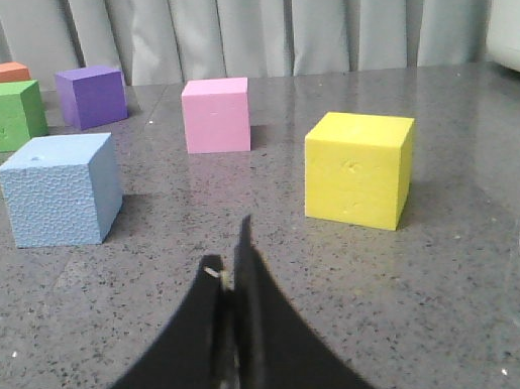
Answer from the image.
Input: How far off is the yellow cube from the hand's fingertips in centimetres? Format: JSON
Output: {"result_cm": 22.4}
